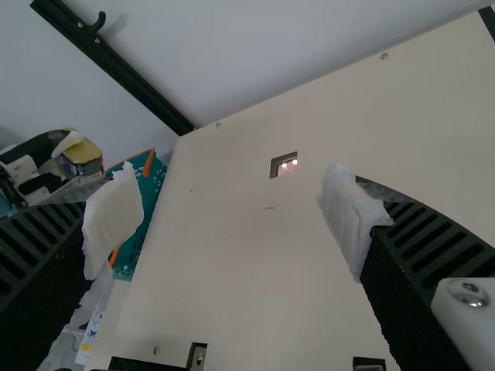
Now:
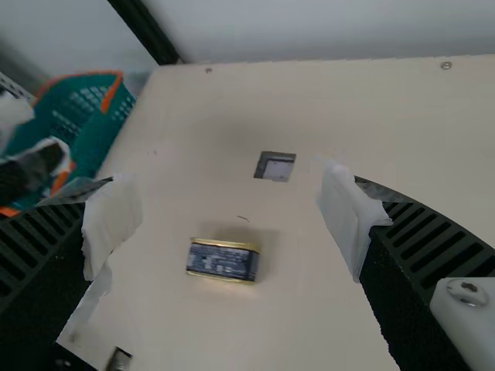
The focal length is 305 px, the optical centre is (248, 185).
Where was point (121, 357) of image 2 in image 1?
[199, 350]
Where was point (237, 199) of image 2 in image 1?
[261, 198]
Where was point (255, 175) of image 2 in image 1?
[270, 176]
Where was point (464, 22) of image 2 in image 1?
[385, 28]
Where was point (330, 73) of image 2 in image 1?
[306, 92]
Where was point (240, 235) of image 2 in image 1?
[271, 221]
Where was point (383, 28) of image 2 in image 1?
[332, 51]
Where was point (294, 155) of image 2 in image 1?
[296, 153]
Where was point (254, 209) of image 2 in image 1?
[276, 199]
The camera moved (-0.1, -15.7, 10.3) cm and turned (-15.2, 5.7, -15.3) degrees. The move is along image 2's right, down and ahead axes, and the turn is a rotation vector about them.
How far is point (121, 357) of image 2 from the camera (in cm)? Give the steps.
Same point in image 1: (199, 350)
Lens distortion: small
Without the rotation = (199, 350) rotated by (15.2, -5.7, 15.3) degrees = (144, 240)
Shift in y = 240 − 357 = -117 px
Pixels from centre = 240 − 185 = 55 px
Depth = (focal length × move down − pixels from centre × move ahead) ÷ shift = (305 × (-15.7) − 55 × 10.3) ÷ (-117) = (-4788.5 − 566.5) ÷ (-117) = -5355 ÷ (-117) = 45.8 cm
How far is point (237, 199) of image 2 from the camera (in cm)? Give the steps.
Same point in image 1: (261, 198)
Lens distortion: small
Without the rotation = (261, 198) rotated by (15.2, -5.7, 15.3) degrees = (238, 116)
Shift in y = 116 − 199 = -83 px
Pixels from centre = 116 − 185 = -69 px
Depth = (focal length × move down − pixels from centre × move ahead) ÷ shift = (305 × (-15.7) − (-69) × 10.3) ÷ (-83) = (-4788.5 − (-710.7)) ÷ (-83) = -4077.8 ÷ (-83) = 49.1 cm
